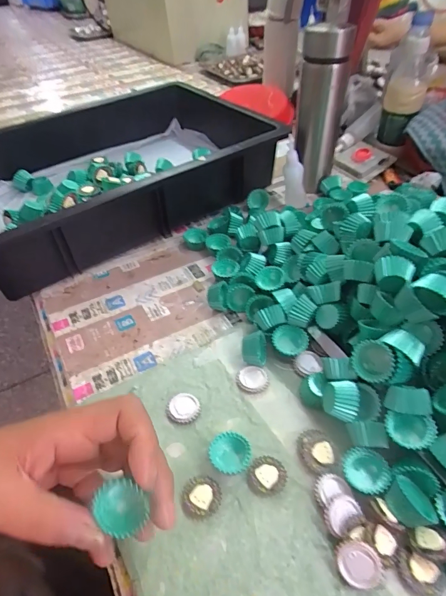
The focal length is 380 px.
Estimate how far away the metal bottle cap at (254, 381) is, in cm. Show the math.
Opposite edges: (236, 380), (269, 380)
Real span ≈ 3.1 cm
Span in the image = 269 − 236 = 33 px
Depth = focal length × real span / span in the image = 380 × 3.1 / 33 = 35.7 cm
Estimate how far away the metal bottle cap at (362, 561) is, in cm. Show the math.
Opposite edges: (359, 540), (359, 589)
Real span ≈ 3.1 cm
Span in the image = 589 − 540 = 49 px
Depth = focal length × real span / span in the image = 380 × 3.1 / 49 = 24.0 cm
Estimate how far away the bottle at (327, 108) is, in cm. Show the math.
Opposite edges: (330, 22), (309, 193)
Real span ≈ 23.7 cm
Span in the image = √((330 − 309)² + (193 − 22)²) = 172 px
Depth = focal length × real span / span in the image = 380 × 23.7 / 172 = 52.4 cm
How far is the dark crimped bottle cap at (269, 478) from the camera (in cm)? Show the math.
Opposite edges: (246, 475), (287, 475)
Real span ≈ 3.2 cm
Span in the image = 287 − 246 = 41 px
Depth = focal length × real span / span in the image = 380 × 3.2 / 41 = 29.7 cm
